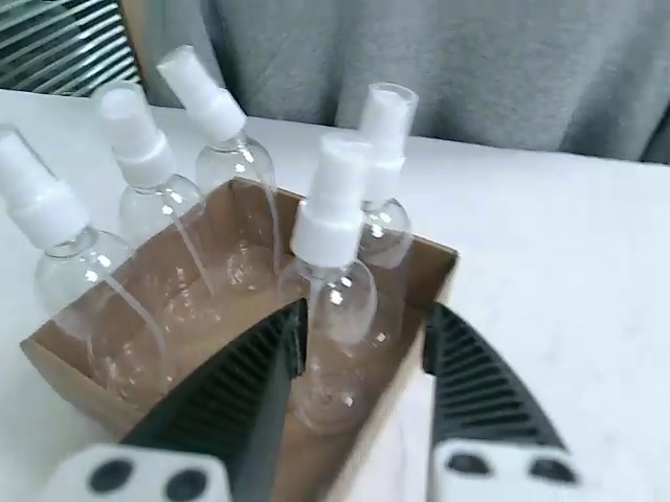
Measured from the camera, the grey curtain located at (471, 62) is 15.5 in away.
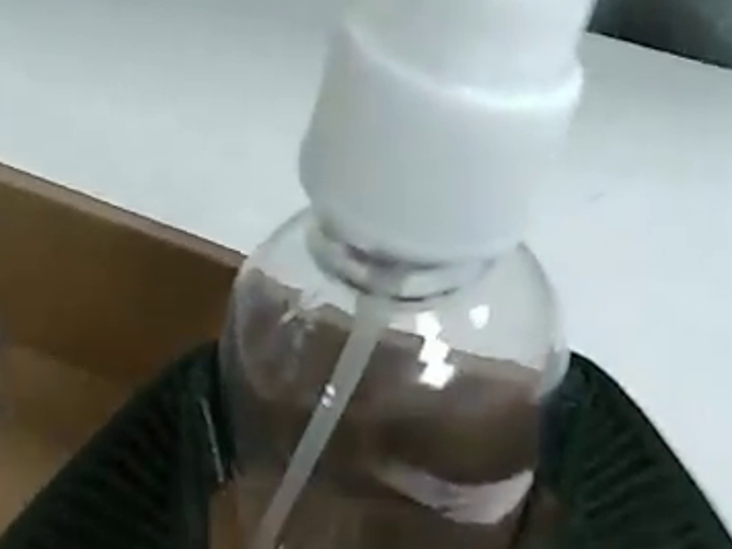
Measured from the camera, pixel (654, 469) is 4.3 in away.
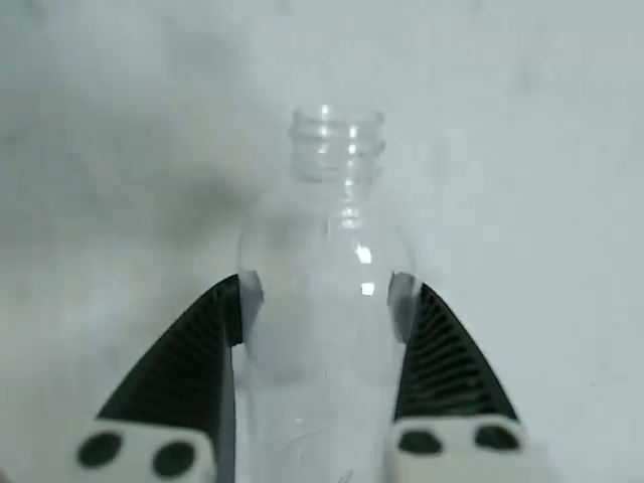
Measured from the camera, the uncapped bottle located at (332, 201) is 5.6 in away.
